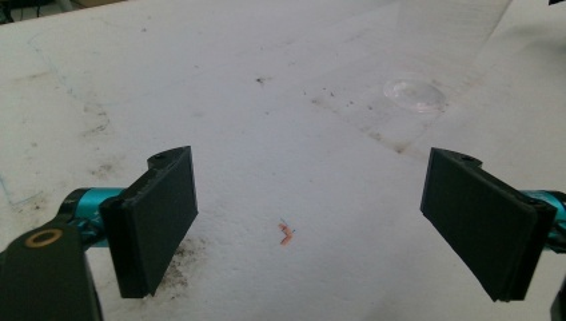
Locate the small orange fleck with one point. (287,234)
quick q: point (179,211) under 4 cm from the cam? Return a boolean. false
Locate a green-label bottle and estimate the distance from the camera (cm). I can't see the green-label bottle here.
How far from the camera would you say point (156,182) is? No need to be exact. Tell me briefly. Close to 8 cm.
